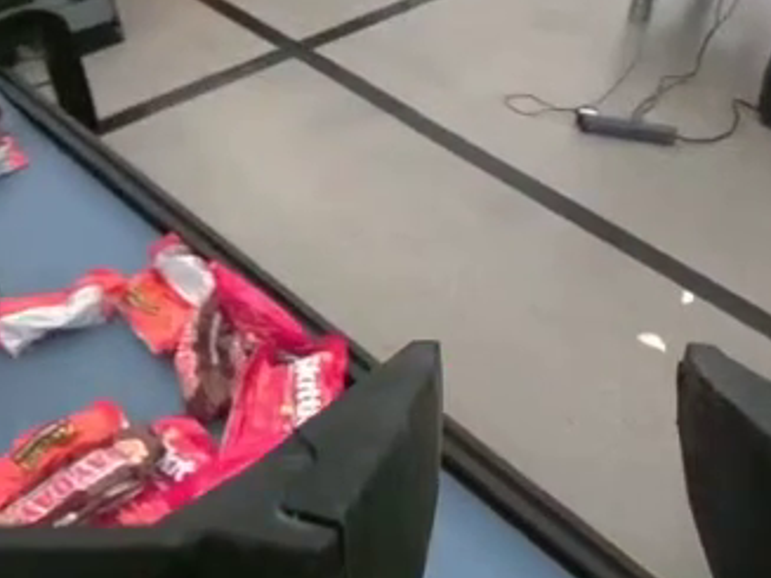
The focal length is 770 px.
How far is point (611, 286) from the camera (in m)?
1.765
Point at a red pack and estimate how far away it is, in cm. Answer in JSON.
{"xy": [288, 385], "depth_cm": 44.0}
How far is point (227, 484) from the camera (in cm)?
6.5
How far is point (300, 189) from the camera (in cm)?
190.3
